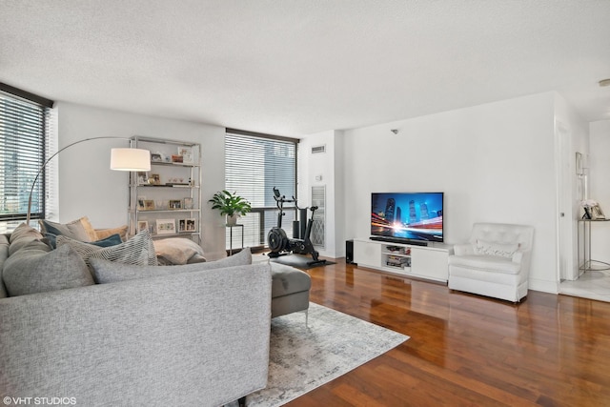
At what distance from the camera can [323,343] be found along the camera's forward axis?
2.69 metres

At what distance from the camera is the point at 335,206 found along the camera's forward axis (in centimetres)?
636

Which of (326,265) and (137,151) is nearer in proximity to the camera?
(137,151)

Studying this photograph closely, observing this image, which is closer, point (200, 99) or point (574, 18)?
point (574, 18)

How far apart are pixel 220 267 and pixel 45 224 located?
7.15ft

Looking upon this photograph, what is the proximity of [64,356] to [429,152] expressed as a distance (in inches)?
201

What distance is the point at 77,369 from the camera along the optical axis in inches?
52.1

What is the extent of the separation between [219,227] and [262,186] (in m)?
1.33

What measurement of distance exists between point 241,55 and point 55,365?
8.69 feet

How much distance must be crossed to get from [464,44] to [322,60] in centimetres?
122

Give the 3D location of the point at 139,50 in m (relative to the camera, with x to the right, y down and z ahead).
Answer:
(-1.43, -1.33, 2.88)

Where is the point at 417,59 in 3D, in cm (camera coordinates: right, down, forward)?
(105, -134, 309)

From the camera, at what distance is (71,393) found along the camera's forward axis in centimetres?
132

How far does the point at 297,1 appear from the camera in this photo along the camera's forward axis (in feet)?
7.20

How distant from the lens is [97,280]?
1543 millimetres

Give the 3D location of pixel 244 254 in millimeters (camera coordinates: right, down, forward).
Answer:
(-349, 291, 1918)

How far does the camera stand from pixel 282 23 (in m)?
2.46

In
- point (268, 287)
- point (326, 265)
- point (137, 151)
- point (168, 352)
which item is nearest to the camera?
point (168, 352)

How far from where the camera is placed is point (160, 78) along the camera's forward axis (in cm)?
357

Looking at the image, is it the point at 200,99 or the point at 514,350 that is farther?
the point at 200,99

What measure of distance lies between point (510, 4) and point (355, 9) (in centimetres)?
103

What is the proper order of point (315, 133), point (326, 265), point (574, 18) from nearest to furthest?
1. point (574, 18)
2. point (326, 265)
3. point (315, 133)

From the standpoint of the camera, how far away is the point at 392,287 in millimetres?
4406
